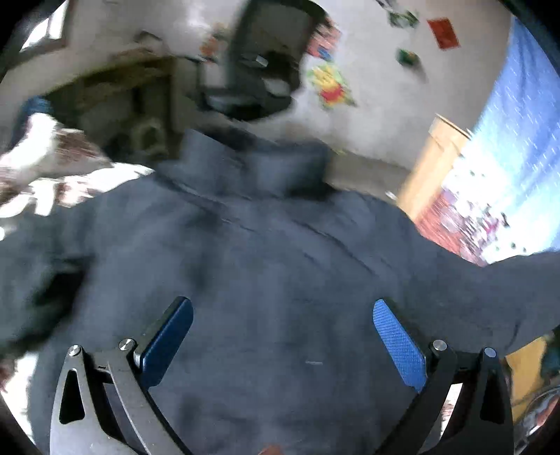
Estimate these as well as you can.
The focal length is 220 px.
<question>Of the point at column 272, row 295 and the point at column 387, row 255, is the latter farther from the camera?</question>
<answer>Yes.</answer>
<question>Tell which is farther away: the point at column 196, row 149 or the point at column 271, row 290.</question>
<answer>point at column 196, row 149</answer>
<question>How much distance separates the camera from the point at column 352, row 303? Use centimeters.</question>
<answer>21.1</answer>
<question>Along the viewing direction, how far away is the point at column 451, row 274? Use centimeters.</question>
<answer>23.2</answer>
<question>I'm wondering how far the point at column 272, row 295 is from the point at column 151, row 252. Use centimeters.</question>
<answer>14.2</answer>
